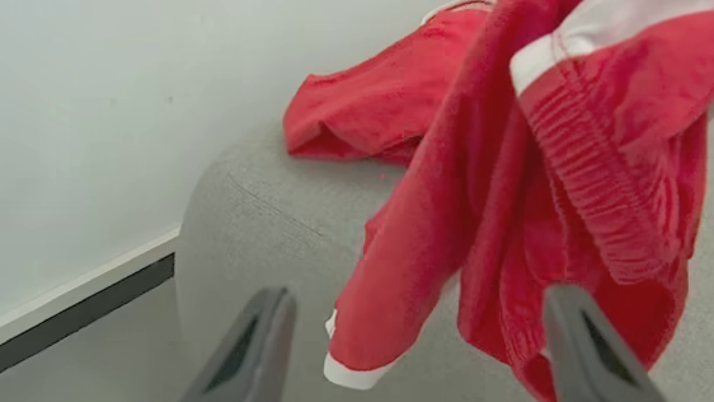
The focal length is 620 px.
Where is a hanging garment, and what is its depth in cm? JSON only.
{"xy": [593, 115], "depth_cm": 15.1}
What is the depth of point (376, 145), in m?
0.451
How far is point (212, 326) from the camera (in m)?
0.501
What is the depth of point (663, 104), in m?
0.143
